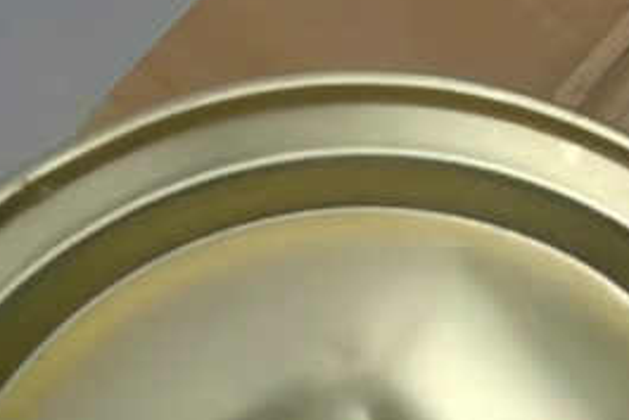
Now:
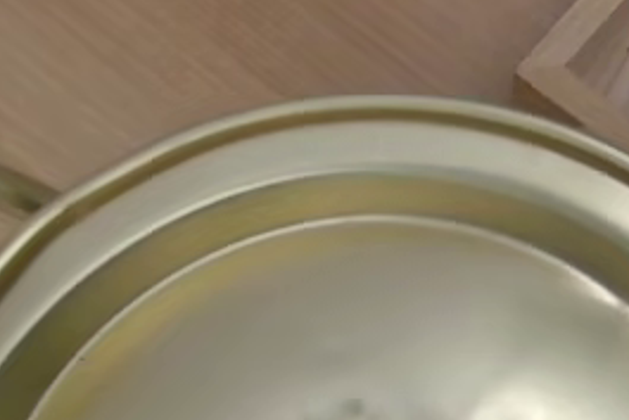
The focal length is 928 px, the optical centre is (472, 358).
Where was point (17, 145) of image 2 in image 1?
hidden
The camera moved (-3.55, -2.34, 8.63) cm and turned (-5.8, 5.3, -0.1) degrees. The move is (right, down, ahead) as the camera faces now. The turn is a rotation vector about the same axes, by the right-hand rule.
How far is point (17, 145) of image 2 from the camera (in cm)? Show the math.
Same point in image 1: hidden, so can't triangulate
Depth ≈ 23.0 cm
